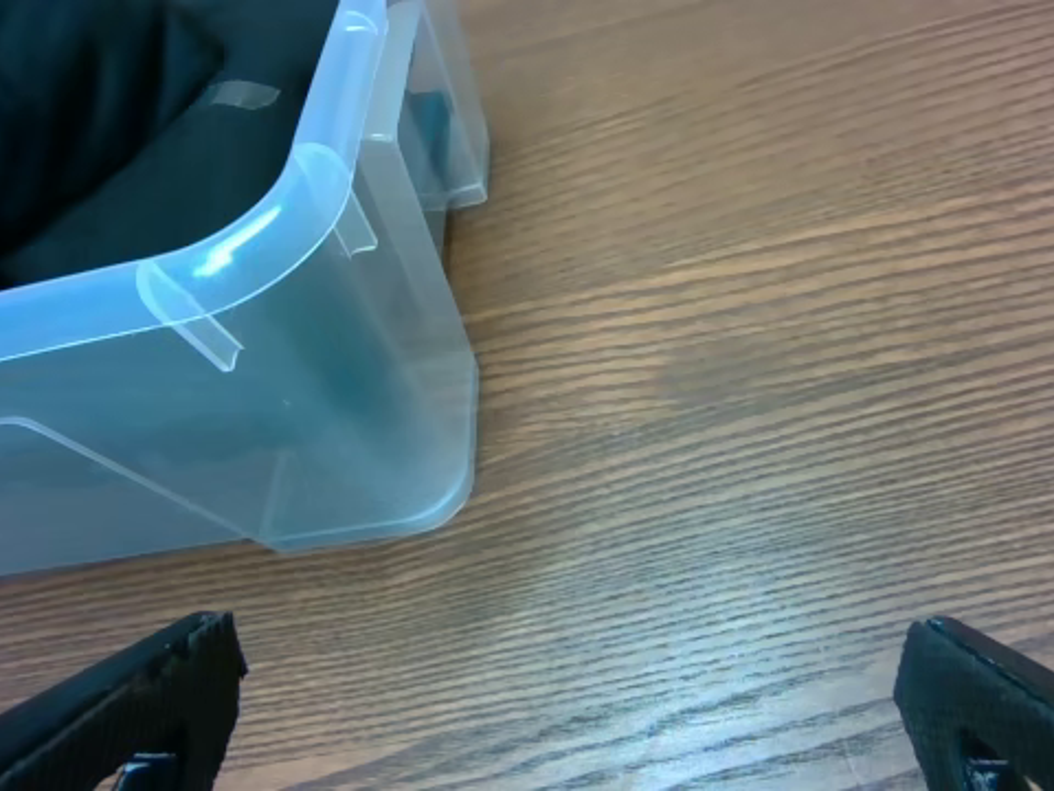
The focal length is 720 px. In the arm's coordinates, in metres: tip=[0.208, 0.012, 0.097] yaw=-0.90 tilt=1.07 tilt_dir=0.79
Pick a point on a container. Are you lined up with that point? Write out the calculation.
Container: pixel (211, 394)
Where the gripper would land if lowered vertically: (659, 775)
Offset right in the picture ≈ -0.087 m
Offset up in the picture ≈ 0.066 m
Picture right, in the arm's axes = (cos(yaw), sin(yaw)) = (cos(-0.90), sin(-0.90)) = (0.622, -0.783)
Picture up, in the arm's axes = (-sin(yaw), cos(yaw)) = (0.783, 0.622)
Move = offset right * picture right + offset up * picture up = -0.087 * (0.622, -0.783) + 0.066 * (0.783, 0.622) = (-0.002, 0.109) m
Goal = tip + move = (0.208, 0.012) + (-0.002, 0.109) = (0.206, 0.121) m
Distance to move = sqrt((-0.002)^2 + 0.109^2) = 0.109 m
Lined up (within 0.02 m)? 0.109 >= 0.02, so no
